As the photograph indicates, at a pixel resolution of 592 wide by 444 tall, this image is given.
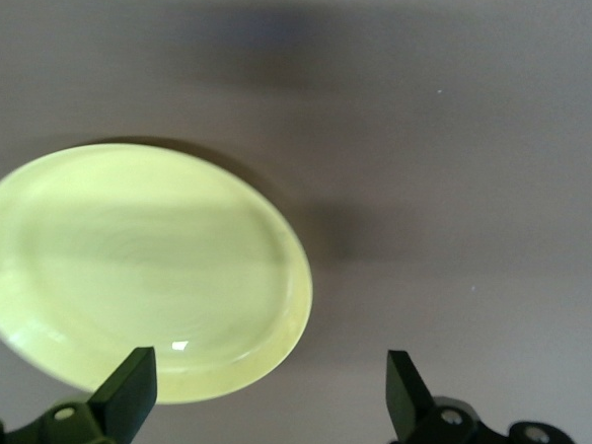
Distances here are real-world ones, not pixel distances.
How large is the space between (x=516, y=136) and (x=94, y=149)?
0.22 m

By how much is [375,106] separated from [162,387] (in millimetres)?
231

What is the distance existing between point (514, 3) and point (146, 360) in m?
0.21

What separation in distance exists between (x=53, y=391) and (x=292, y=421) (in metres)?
0.18

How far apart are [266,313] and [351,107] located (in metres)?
0.14

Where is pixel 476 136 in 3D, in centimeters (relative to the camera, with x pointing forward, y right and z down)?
(20.3, 9.5, -4.5)

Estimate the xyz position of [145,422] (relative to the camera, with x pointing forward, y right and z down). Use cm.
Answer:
(31.0, -11.8, 15.7)

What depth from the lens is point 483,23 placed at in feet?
0.58

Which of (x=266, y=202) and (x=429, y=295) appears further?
(x=429, y=295)

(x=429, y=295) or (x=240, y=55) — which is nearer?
(x=240, y=55)

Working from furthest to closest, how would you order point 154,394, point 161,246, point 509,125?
point 161,246, point 509,125, point 154,394

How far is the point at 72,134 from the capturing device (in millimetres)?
195

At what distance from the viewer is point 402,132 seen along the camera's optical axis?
0.20m

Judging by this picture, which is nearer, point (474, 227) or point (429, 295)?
point (474, 227)

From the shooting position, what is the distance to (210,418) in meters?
0.31

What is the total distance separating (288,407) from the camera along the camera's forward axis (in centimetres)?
30.8

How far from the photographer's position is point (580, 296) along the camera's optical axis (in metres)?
0.26

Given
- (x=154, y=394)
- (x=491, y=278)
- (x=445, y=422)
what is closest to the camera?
(x=445, y=422)

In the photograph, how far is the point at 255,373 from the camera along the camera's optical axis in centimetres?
26.5

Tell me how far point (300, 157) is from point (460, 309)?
0.508ft

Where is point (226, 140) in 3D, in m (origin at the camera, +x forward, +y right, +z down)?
(0.200, -0.035, -0.042)

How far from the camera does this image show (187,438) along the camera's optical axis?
323mm

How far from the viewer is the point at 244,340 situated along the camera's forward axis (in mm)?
268
